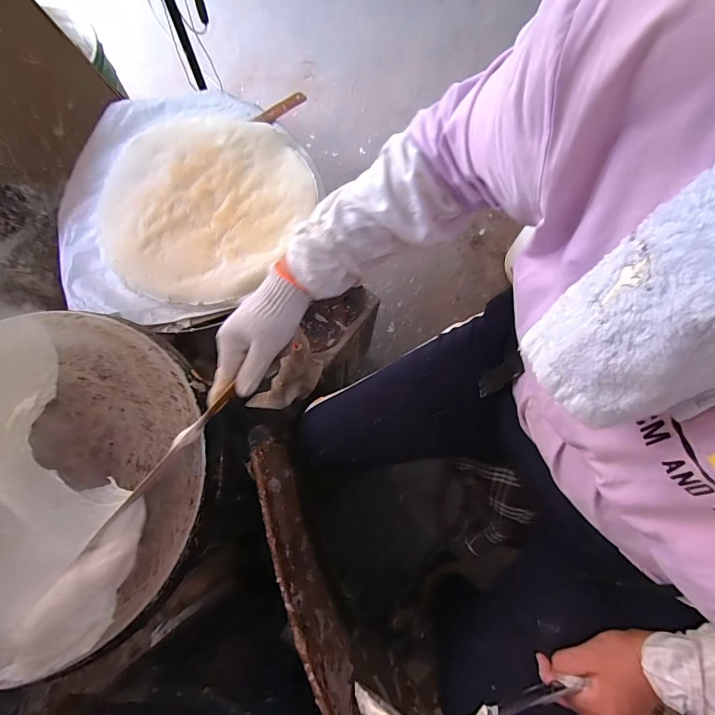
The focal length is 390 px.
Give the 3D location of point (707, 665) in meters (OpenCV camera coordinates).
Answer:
(0.320, 0.282, 0.359)

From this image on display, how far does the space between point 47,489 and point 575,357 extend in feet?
1.711

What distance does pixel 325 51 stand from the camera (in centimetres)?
157.3

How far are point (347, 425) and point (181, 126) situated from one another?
0.648 metres

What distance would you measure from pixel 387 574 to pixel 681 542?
2.828 ft

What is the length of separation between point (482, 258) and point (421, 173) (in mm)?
911

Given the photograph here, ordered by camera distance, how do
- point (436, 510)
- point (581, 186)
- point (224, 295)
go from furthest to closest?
point (436, 510)
point (224, 295)
point (581, 186)

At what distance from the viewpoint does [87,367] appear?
0.467 meters

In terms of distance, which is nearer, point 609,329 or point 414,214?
point 609,329

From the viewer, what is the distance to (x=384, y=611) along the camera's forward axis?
0.955m

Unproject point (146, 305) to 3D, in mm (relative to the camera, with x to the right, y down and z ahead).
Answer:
(-362, -89, 673)

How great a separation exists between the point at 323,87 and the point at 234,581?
5.138ft

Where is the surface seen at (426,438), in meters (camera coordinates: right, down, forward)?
(0.094, 0.110, 0.532)

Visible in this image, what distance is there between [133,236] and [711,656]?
93.1 cm

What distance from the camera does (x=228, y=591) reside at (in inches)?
33.48

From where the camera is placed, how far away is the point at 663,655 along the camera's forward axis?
37.6cm

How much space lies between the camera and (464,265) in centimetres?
119.6

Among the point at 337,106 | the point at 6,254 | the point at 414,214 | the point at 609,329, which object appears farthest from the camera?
the point at 337,106

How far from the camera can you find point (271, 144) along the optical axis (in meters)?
0.739

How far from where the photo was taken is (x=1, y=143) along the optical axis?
2.525 feet

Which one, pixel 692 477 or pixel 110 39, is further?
pixel 110 39

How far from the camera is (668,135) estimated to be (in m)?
0.170

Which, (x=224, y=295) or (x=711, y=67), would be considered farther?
(x=224, y=295)
